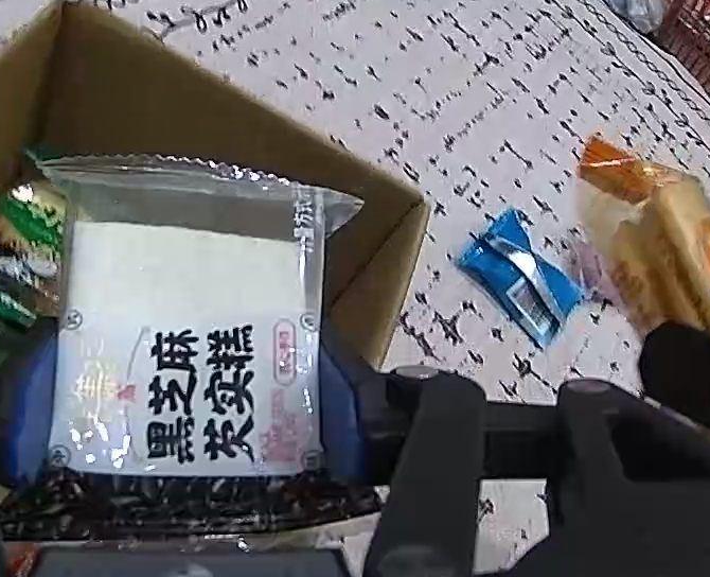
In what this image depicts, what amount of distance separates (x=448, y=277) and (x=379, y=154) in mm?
79

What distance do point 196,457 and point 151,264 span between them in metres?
0.034

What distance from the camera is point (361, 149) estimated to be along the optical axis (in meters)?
0.423

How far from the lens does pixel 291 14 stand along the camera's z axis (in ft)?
1.511

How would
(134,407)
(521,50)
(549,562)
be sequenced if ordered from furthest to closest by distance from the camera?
(521,50), (134,407), (549,562)

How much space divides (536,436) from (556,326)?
321mm

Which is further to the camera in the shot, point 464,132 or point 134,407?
point 464,132

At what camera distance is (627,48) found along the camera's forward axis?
61.9cm

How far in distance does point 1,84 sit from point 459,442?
218 mm

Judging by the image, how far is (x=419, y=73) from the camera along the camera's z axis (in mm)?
477

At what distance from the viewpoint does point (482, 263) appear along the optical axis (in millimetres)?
409

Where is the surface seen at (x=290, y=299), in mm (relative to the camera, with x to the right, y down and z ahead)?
(-11, 2, 135)

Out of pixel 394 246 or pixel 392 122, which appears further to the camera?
pixel 392 122

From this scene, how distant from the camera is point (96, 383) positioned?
0.400 feet

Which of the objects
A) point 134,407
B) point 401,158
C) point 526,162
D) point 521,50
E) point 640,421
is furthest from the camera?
point 521,50

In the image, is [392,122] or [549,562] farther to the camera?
[392,122]

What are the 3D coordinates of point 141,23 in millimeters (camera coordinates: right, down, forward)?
(-114, -143, 399)

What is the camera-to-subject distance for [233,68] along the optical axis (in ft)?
1.361

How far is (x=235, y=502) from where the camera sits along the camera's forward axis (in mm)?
121

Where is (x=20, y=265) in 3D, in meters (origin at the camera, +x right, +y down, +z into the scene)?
(-0.122, -0.006, 0.272)

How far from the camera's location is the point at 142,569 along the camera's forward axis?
2.51 inches

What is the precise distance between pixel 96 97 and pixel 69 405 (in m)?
0.200

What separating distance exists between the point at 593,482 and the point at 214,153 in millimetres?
236
